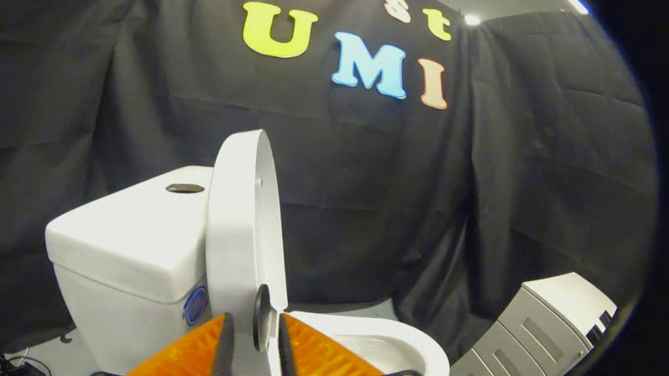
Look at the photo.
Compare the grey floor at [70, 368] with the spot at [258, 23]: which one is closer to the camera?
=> the grey floor at [70, 368]
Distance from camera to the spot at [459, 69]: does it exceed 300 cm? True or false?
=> false
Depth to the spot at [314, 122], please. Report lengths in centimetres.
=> 102.1 cm
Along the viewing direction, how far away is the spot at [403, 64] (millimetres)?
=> 1159 mm
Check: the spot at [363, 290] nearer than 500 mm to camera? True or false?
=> false
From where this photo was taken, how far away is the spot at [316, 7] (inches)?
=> 39.0 in
